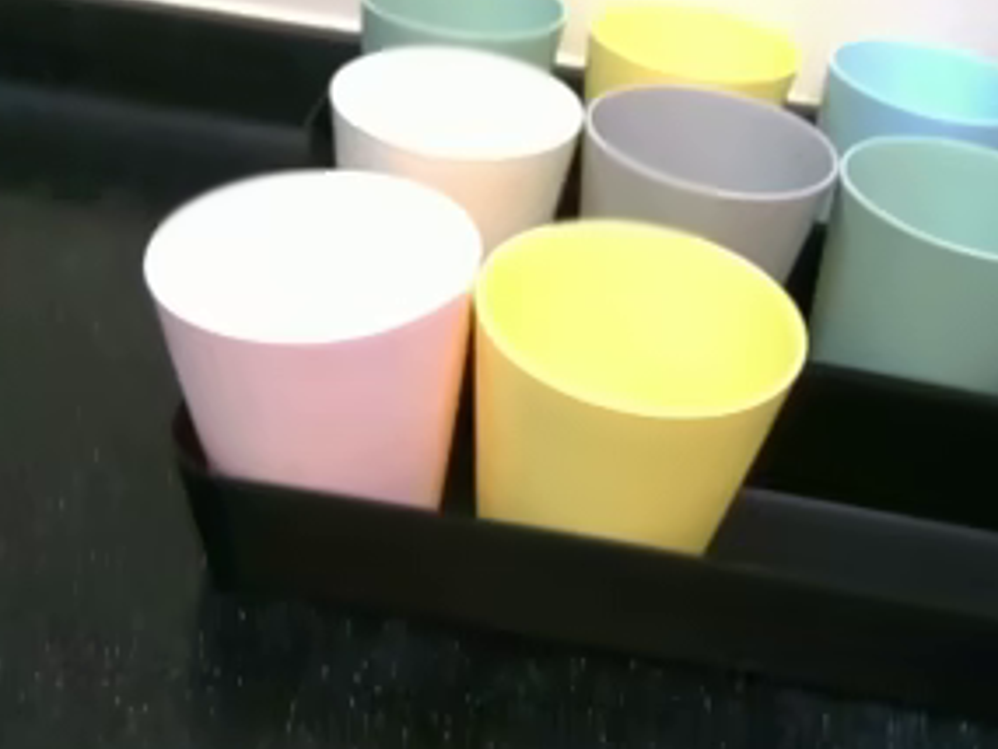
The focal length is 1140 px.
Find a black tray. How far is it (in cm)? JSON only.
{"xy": [964, 565], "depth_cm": 32.8}
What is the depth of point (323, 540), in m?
0.271
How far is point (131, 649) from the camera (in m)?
0.275
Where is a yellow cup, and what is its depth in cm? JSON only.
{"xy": [639, 327], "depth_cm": 29.7}
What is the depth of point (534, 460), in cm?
25.7
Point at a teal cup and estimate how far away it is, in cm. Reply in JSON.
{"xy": [950, 299], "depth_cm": 30.3}
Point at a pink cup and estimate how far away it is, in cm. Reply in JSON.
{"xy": [309, 267], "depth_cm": 29.0}
